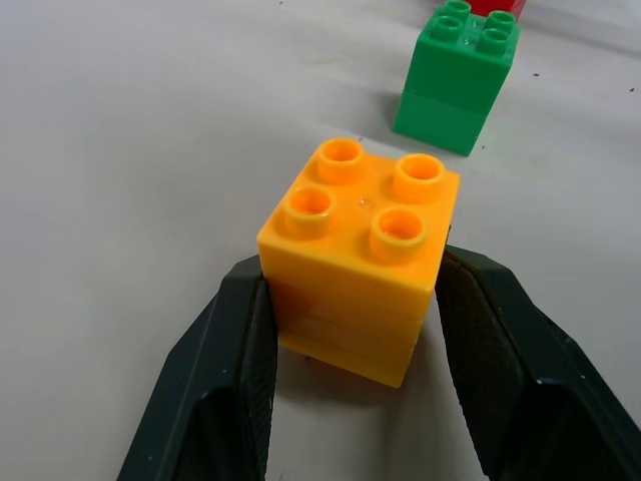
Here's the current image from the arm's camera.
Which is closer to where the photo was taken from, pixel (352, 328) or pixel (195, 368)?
Between pixel (195, 368) and pixel (352, 328), the nearer to the camera turns out to be pixel (195, 368).
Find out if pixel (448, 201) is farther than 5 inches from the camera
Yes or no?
no
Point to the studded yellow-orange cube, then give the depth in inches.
(355, 258), 3 inches
